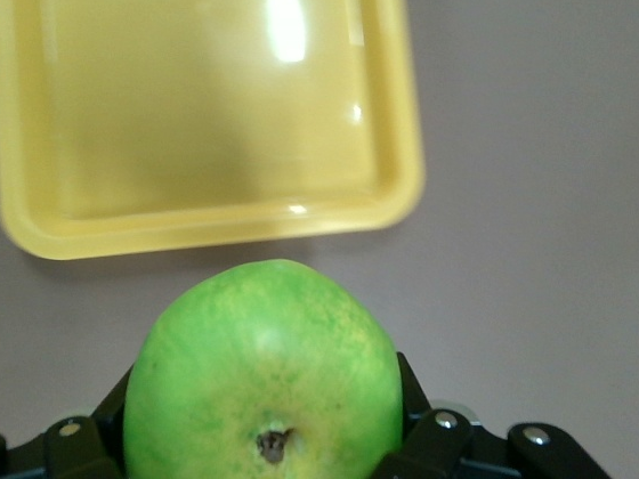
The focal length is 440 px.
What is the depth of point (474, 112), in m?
0.325
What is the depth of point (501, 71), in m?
0.330
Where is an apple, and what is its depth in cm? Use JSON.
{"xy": [266, 373], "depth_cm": 10.3}
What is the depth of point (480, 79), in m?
0.328
